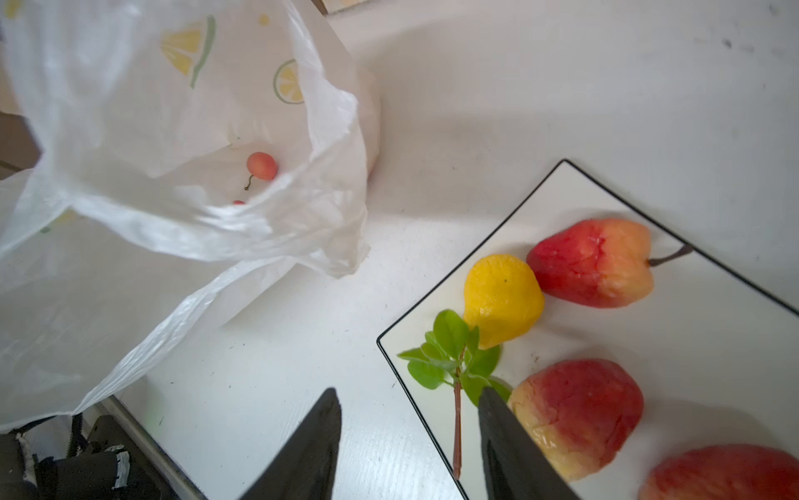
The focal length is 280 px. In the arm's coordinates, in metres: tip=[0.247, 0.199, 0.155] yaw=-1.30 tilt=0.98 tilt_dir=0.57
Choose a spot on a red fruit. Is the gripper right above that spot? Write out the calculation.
Red fruit: at (578, 405)
Spot straight below the gripper: (466, 395)
Gap right in the picture ≈ 0.060 m
Gap up in the picture ≈ -0.004 m
Picture right, in the arm's axes = (cos(yaw), sin(yaw)) = (cos(-1.30), sin(-1.30)) = (0.267, -0.964)
Picture up, in the arm's axes = (-sin(yaw), cos(yaw)) = (0.964, 0.267)
Move = gap right * picture right + gap up * picture up = 0.060 * (0.267, -0.964) + (-0.004) * (0.964, 0.267) = (0.012, -0.059) m
Target = tip + move = (0.247, 0.199) + (0.012, -0.059) = (0.259, 0.140) m
Distance to move = sqrt(0.012^2 + (-0.059)^2) = 0.060 m
Lined up (within 0.02 m)? 0.060 >= 0.02, so no
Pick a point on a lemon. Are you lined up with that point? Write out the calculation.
Lemon: at (503, 296)
Spot straight below the gripper: (466, 395)
Gap right in the picture ≈ 0.031 m
Gap up in the picture ≈ 0.054 m
Picture right, in the arm's axes = (cos(yaw), sin(yaw)) = (cos(-1.30), sin(-1.30)) = (0.267, -0.964)
Picture up, in the arm's axes = (-sin(yaw), cos(yaw)) = (0.964, 0.267)
Move = gap right * picture right + gap up * picture up = 0.031 * (0.267, -0.964) + 0.054 * (0.964, 0.267) = (0.060, -0.015) m
Target = tip + move = (0.247, 0.199) + (0.060, -0.015) = (0.307, 0.184) m
Distance to move = sqrt(0.060^2 + (-0.015)^2) = 0.062 m
Lined up (within 0.02 m)? 0.062 >= 0.02, so no
